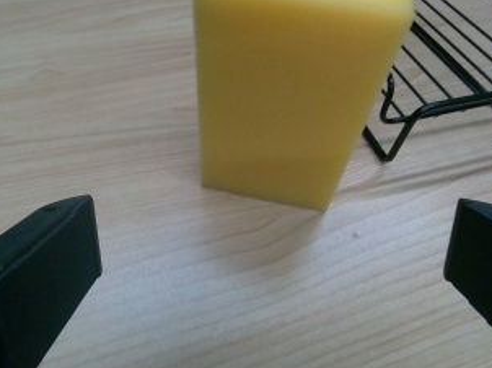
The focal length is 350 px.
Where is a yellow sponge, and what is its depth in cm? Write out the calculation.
Location: (298, 90)
Edge pixels: (197, 101), (373, 101)
Size in the image = 373 - 197 = 176 px
True size ≈ 6.8 cm
Distance from the camera = focal length * true size / size in the image = 350 * 6.8 / 176 = 13.5 cm
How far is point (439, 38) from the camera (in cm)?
30.0
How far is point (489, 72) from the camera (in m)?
0.273
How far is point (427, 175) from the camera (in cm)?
21.0
